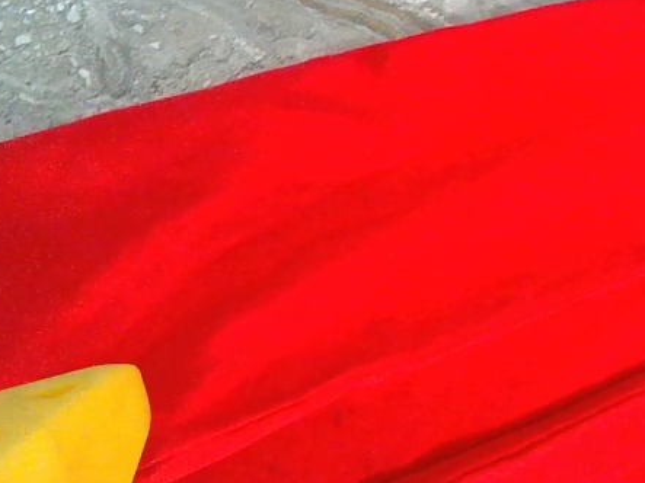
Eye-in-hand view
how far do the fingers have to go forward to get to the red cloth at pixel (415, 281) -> Roughly 8.7 centimetres.
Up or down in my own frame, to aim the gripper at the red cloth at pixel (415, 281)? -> Down.
